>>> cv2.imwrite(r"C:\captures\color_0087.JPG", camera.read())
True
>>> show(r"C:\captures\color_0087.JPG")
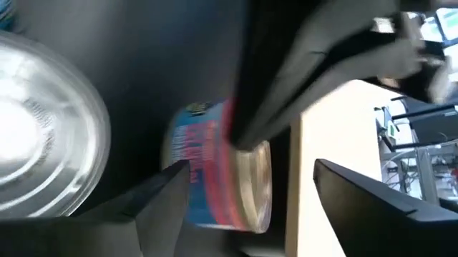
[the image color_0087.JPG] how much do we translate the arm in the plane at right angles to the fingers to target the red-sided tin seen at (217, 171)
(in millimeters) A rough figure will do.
18 millimeters to the left and 3 millimeters down

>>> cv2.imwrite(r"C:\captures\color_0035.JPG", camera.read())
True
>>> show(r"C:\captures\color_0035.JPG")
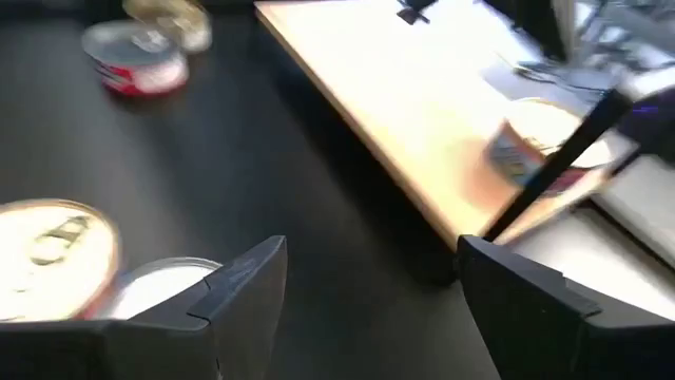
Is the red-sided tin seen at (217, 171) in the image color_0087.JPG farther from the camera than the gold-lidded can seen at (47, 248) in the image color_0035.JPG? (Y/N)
N

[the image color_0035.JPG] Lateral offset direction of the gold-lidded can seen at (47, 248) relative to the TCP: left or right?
Left

